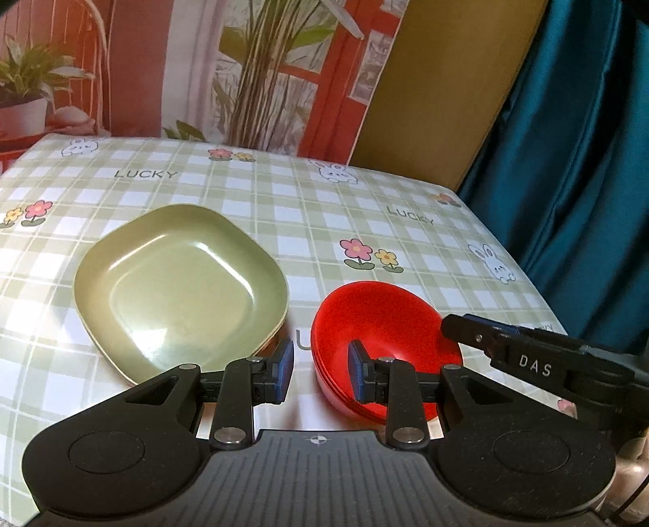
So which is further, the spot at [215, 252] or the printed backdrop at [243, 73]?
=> The printed backdrop at [243, 73] lies farther out.
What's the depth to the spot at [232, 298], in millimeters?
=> Its depth is about 232 millimeters.
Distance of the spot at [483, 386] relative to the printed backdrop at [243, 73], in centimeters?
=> My estimate is 55.5 centimeters.
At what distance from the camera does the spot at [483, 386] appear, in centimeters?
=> It's roughly 7.7 centimeters from the lens.
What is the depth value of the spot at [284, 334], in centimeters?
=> Approximately 25.0 centimeters.
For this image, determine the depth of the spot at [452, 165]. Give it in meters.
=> Around 0.646 meters.
